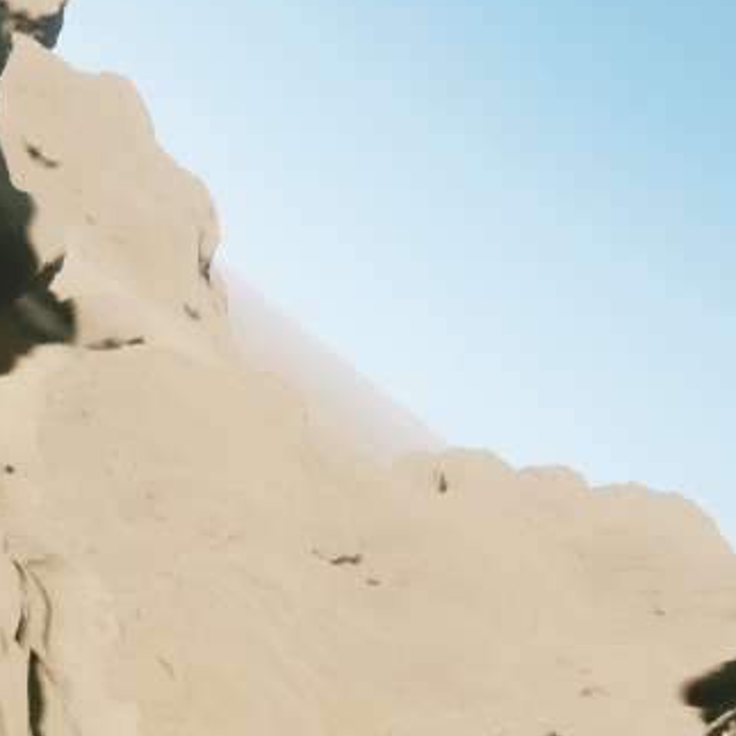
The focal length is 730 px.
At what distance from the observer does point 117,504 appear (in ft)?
160

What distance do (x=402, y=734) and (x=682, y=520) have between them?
161ft

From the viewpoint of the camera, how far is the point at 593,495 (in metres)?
57.1

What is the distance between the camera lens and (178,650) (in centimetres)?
3740

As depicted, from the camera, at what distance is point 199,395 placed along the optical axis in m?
59.4

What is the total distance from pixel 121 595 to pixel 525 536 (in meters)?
27.7

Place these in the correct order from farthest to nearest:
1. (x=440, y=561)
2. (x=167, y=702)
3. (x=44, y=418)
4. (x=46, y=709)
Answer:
(x=44, y=418), (x=440, y=561), (x=167, y=702), (x=46, y=709)

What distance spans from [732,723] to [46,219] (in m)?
70.2

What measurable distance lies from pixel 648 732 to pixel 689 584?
111 ft

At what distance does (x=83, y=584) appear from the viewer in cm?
4353

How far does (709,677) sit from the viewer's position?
24982 millimetres

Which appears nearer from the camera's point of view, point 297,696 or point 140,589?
point 297,696

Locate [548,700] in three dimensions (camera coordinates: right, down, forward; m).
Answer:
(10.00, 19.50, 44.97)

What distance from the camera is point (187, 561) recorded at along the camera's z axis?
135 feet

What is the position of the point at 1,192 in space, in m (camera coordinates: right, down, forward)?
(-36.86, -17.53, 67.79)

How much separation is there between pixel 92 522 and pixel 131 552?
3.54m

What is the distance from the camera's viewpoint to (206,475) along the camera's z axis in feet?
159

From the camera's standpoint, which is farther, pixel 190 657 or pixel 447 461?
pixel 447 461

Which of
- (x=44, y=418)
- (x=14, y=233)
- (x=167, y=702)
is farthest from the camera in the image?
(x=14, y=233)

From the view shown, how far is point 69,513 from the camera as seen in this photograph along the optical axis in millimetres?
47322

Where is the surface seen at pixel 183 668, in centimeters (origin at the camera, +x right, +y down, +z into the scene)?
(-969, 1552, 3635)

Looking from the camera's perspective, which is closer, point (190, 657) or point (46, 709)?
point (46, 709)

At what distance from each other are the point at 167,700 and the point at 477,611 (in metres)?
20.4
